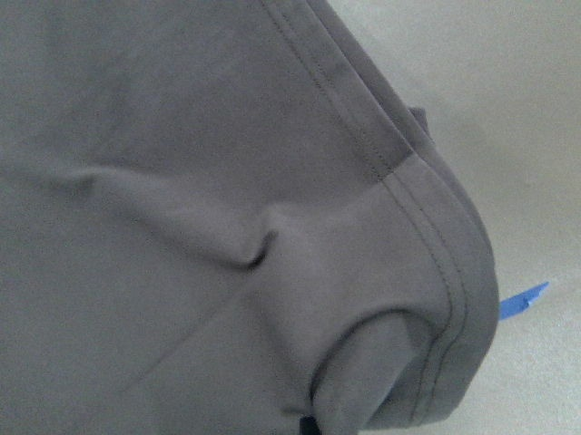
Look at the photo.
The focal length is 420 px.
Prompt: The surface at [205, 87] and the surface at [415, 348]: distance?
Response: 6 in

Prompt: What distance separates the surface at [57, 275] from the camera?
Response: 9 in

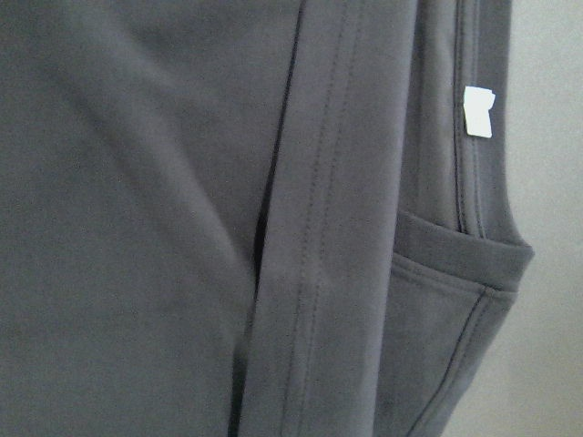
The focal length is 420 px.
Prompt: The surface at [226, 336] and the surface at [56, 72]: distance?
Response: 4 in

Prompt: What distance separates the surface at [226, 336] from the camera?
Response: 6 in

